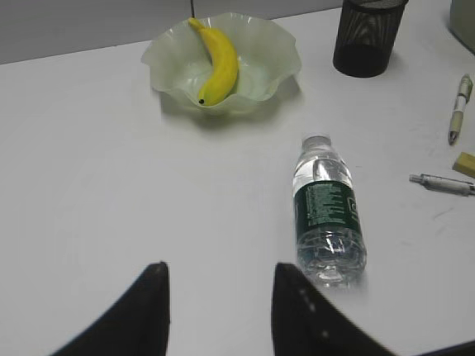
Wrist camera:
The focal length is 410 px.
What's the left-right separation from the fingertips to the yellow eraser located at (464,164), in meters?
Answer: Close to 0.272 m right.
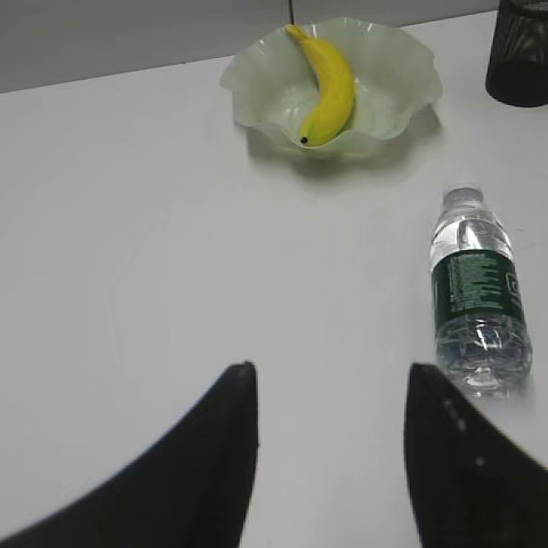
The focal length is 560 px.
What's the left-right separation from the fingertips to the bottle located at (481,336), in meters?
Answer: Close to 0.097 m right.
